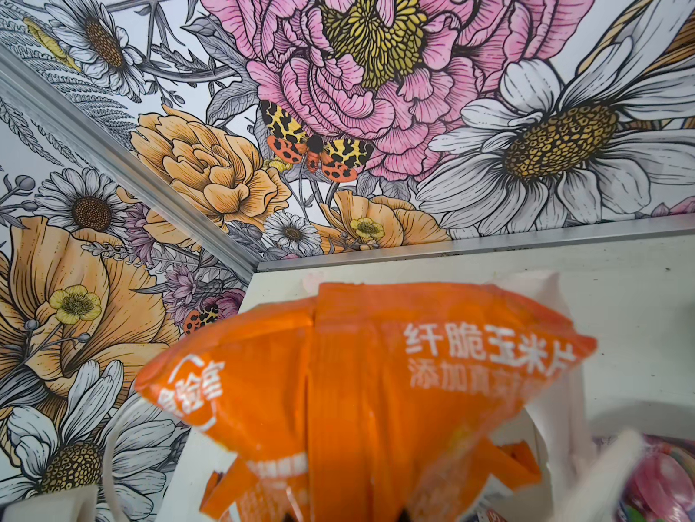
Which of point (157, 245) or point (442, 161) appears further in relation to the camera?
point (157, 245)

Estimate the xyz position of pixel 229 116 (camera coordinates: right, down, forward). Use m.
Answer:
(-0.163, -0.185, 0.413)

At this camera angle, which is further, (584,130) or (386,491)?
(584,130)

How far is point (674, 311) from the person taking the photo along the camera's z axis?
30.8 centimetres

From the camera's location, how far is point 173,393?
71mm

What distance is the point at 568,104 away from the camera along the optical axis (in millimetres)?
301

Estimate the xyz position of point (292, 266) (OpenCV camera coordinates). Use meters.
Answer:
(-0.125, 0.014, 0.656)

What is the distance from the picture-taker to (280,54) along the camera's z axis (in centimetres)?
33.0

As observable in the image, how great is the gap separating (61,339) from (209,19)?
1.553 feet

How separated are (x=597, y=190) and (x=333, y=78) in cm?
34.5

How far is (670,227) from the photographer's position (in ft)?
1.172

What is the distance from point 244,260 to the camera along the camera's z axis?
71.8 cm

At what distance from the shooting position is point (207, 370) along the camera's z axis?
70 millimetres

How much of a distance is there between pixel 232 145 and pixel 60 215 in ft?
0.949

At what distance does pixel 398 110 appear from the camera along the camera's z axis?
13.68 inches

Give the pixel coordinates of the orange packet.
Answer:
(343, 384)

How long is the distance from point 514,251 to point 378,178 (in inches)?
8.70

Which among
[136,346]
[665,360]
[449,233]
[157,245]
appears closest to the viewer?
[665,360]
